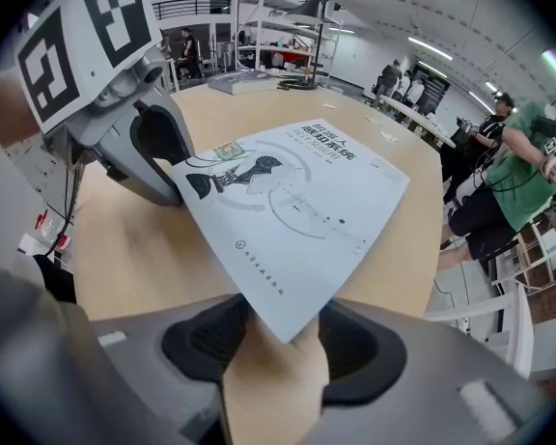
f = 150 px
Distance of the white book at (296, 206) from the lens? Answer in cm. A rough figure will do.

14 centimetres.

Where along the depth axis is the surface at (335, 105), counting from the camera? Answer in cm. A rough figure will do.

38 centimetres.

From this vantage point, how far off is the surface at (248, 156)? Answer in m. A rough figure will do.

0.17 metres.

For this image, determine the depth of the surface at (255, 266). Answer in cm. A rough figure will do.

11 centimetres.

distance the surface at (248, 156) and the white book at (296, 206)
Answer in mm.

89 millimetres.

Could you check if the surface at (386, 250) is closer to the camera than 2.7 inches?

No.

